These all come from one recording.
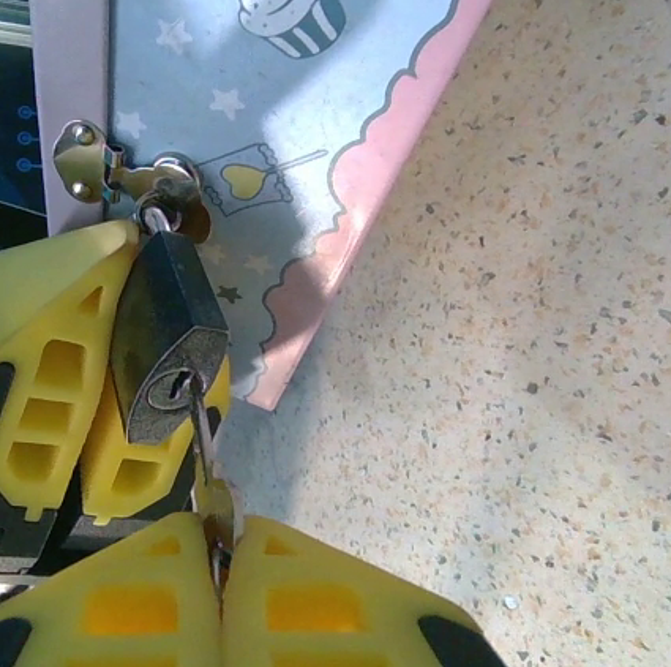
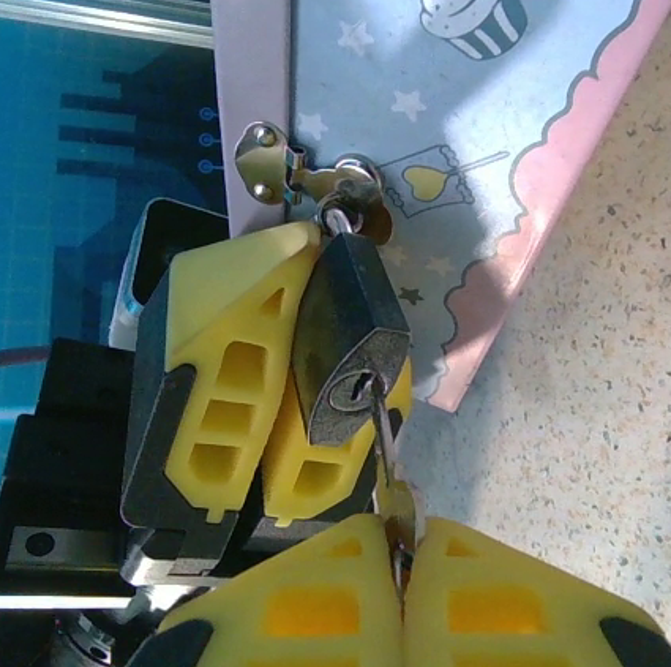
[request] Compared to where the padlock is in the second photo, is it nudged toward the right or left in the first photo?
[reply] left
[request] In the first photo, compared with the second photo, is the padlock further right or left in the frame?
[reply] left
